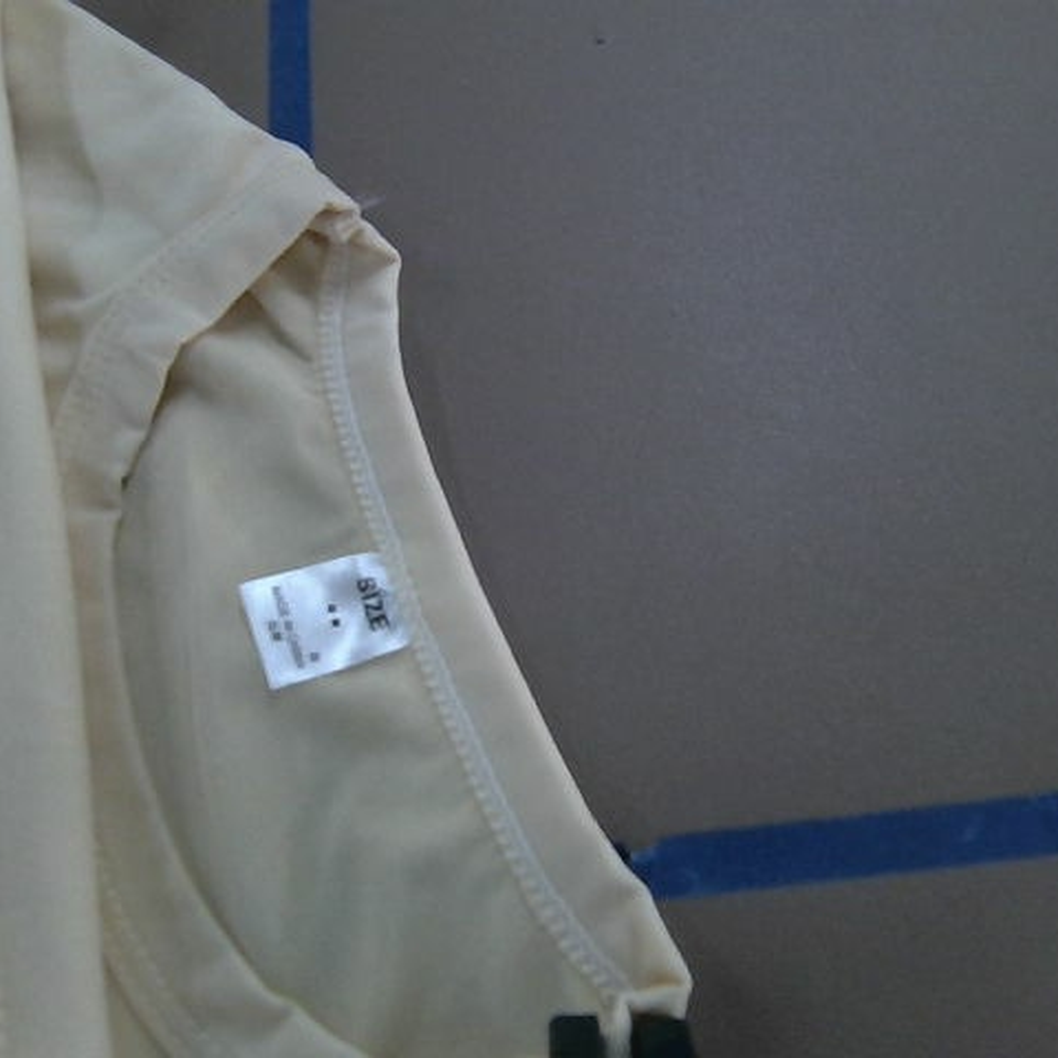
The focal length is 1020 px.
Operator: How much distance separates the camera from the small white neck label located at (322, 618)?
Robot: Maybe 18.4 cm.
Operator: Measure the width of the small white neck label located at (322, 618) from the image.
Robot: Around 2.6 cm across.
